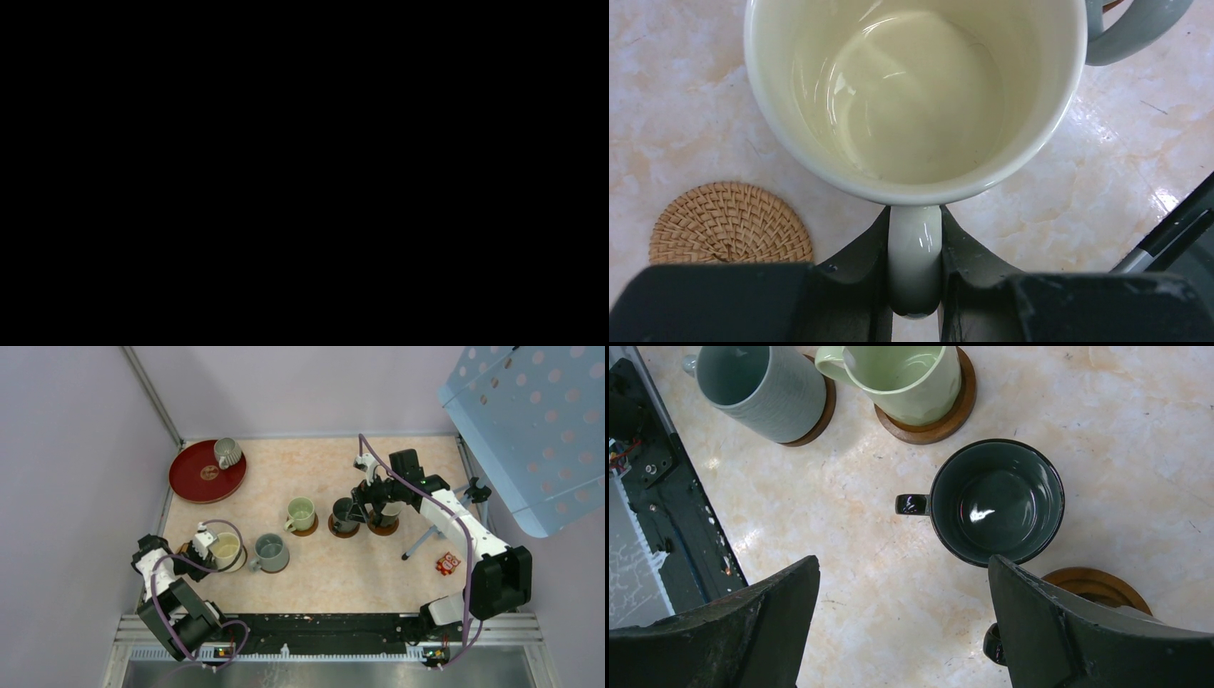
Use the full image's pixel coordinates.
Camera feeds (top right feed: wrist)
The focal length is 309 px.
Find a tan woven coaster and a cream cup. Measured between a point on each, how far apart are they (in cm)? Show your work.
Tan woven coaster: at (731, 223), depth ~ 18.8 cm
Cream cup: at (916, 93), depth ~ 14.0 cm
Gap in the image plane ~ 13.2 cm
Depth gap = 18.8 - 14.0 = 4.8 cm
Straight-line distance = sqrt(gap in the image plane**2 + depth gap**2) = sqrt(13.2**2 + 4.8**2) = 14.0 cm
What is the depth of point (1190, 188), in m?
0.20
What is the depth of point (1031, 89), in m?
0.11
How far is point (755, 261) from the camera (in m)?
0.19
